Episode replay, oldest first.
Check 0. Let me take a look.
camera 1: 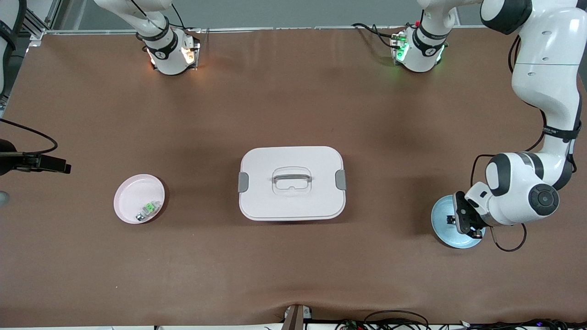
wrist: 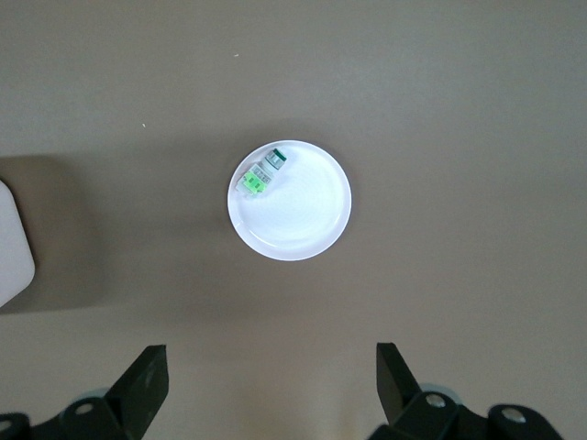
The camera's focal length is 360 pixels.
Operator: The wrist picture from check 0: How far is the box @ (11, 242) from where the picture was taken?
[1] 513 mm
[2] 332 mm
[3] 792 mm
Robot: [1]
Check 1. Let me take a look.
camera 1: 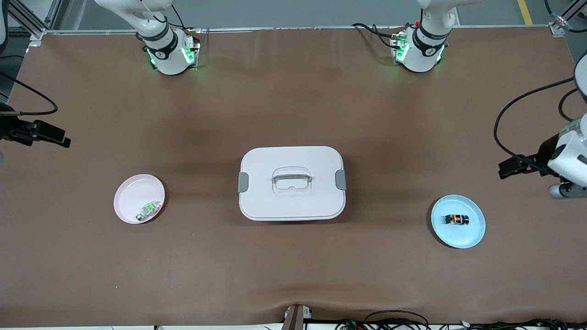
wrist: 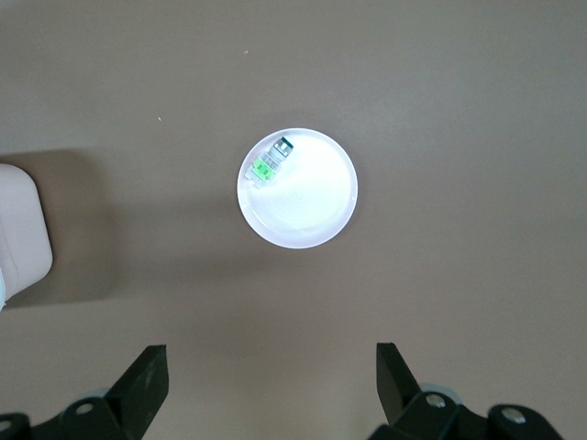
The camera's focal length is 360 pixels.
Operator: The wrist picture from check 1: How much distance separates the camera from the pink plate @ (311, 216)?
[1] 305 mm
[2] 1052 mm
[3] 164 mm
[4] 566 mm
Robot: [4]
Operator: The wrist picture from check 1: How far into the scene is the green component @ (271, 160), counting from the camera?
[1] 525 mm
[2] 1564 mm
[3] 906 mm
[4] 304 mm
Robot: [1]
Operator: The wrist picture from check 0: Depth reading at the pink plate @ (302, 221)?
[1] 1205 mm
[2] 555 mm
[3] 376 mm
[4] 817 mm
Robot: [2]
